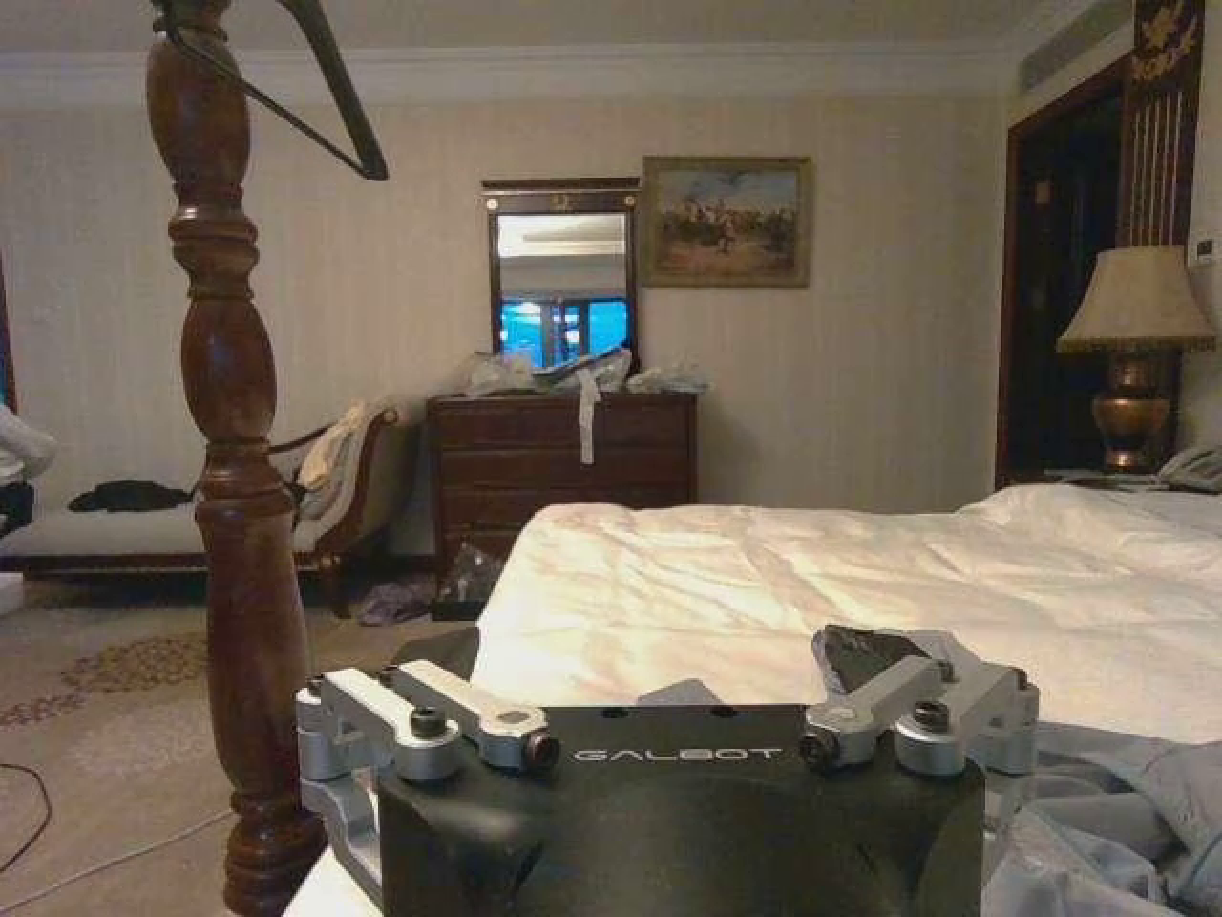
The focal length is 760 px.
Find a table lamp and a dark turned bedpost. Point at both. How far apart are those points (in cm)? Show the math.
Table lamp: at (1138, 314), depth ≈ 233.5 cm
Dark turned bedpost: at (197, 109), depth ≈ 66.2 cm
Offset in the image plane ≈ 201.5 cm
Depth offset = 233.5 − 66.2 = 167.3 cm
Distance = √(offset in the image plane² + depth offset²) = √(201.5² + 167.3²) = 261.9 cm
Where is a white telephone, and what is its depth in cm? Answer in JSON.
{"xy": [1194, 469], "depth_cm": 217.7}
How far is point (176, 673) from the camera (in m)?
2.48
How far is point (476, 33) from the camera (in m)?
3.39
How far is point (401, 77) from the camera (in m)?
3.58
